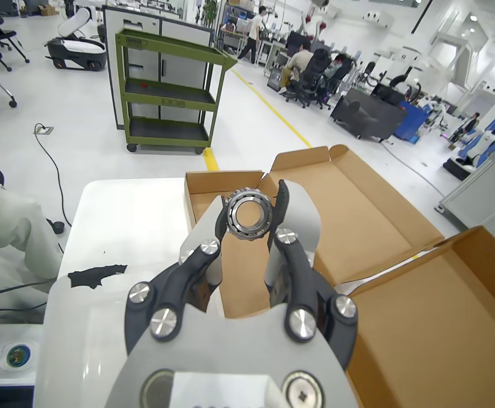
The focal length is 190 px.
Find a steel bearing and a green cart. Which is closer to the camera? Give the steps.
Steel bearing: at (255, 231), depth: about 12.2 cm
Green cart: at (141, 131), depth: about 138.2 cm
Comparison: 12.2 < 138.2
Closer: steel bearing
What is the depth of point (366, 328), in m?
0.26
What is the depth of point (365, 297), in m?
0.28
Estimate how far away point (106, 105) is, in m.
1.79
